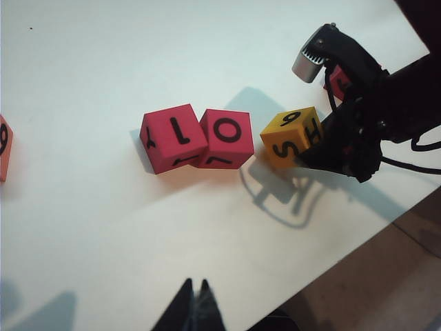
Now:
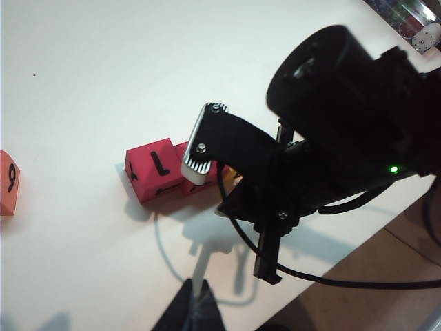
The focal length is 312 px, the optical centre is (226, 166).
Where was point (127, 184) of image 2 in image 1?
[141, 152]
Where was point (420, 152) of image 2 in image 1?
moved
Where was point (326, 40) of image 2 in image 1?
moved
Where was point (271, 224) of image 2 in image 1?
moved
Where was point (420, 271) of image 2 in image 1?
[420, 262]
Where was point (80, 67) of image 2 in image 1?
[92, 23]
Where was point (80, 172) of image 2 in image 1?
[91, 136]
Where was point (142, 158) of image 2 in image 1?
[161, 124]
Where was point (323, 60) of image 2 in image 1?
moved
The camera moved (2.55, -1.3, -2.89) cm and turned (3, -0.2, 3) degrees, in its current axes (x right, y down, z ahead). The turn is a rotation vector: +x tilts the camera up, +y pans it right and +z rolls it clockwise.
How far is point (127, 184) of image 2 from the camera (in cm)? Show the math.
Match in image 1: (141, 152)
Lens distortion: small
Without the rotation = (141, 152) rotated by (-3, 0.2, -3) degrees = (142, 173)
Disparity in x = 142 - 127 = 15 px
Pixels from centre = 142 - 226 = -84 px
Depth = (focal length * move right - pixels from centre * move ahead) / disparity = (312 * 2.55 - (-84) * (-2.89)) / 15 = (795.6 - 242.76) / 15 = 552.84 / 15 = 36.9 cm
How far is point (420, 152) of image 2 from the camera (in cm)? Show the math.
Match in image 1: it moved, so can't triangulate
Depth ≈ 18.3 cm
